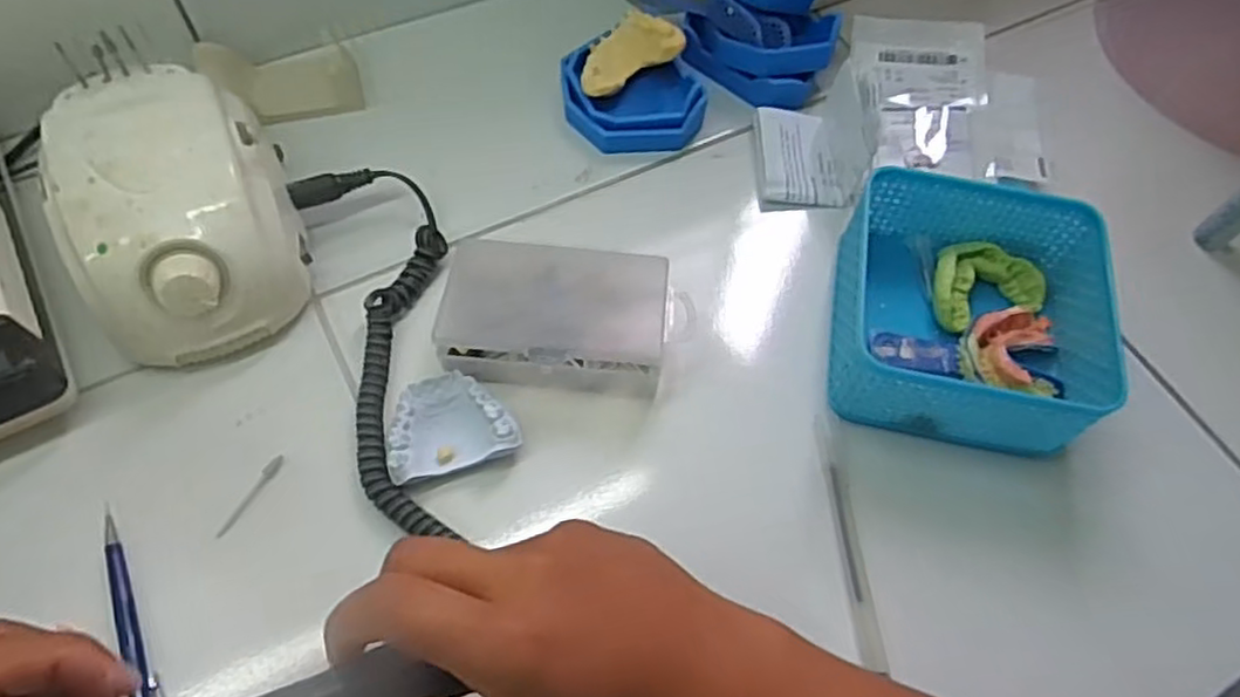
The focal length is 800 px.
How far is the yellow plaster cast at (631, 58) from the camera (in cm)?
50.5
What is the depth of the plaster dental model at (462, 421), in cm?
40.6
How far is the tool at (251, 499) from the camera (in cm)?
39.4
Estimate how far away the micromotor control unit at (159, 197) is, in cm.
42.0
